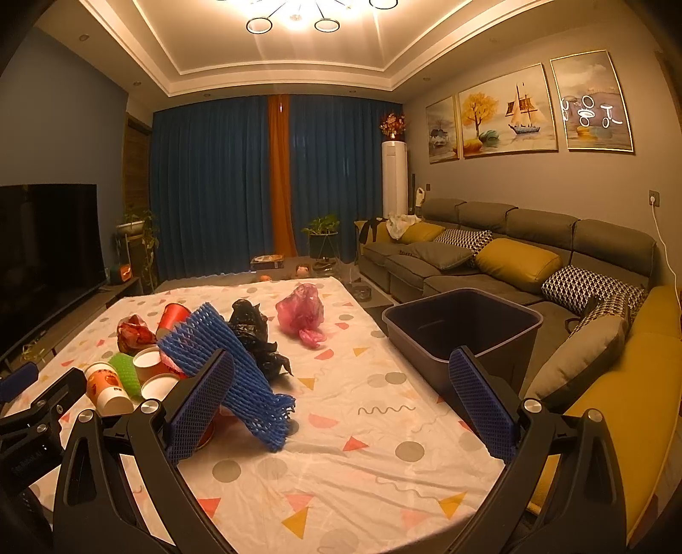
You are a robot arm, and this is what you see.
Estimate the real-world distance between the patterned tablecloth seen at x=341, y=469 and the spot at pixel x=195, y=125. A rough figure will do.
12 ft
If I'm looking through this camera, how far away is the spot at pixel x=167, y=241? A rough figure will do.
10 ft
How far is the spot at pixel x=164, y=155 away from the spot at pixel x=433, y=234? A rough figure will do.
11 ft
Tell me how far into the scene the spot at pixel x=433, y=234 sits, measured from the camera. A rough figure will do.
8 ft
